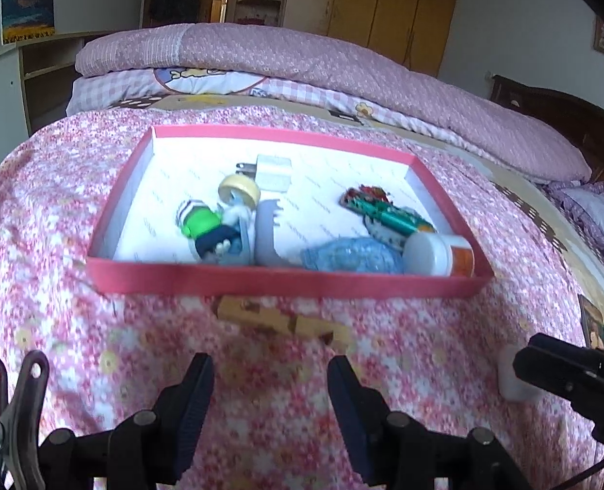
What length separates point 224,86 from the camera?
0.635m

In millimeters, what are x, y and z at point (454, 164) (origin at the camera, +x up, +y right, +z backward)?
(180, 326, -559)

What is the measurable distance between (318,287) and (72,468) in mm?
149

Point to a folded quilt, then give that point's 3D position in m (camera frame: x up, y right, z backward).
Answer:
[329, 70], at (0.436, 0.079, -0.649)

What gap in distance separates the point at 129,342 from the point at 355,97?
75.8 centimetres

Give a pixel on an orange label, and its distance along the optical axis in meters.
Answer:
(462, 261), 0.189 meters

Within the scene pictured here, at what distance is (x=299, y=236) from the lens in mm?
216

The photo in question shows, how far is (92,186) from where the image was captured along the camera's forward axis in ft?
0.681

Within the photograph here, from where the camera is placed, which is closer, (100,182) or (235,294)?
(235,294)

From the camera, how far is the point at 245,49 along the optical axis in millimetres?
591

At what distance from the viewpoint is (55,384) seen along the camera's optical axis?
97 mm

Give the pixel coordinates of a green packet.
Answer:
(393,215)

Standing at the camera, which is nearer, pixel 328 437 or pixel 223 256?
pixel 328 437

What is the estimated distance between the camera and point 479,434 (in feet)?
0.204

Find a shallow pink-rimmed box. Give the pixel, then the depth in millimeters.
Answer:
(281, 285), 164 millimeters

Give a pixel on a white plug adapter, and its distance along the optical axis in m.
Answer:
(273, 174), 0.230 m

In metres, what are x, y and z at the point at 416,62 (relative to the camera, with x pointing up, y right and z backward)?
(1.848, 1.177, -2.419)

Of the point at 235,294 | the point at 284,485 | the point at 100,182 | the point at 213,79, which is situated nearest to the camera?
the point at 284,485

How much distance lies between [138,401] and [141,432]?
7.4 cm

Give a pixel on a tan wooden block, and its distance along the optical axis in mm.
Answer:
[281,322], 162 mm

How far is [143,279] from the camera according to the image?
14.2cm

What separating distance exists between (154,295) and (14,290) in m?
0.104

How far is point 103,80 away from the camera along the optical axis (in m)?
0.549
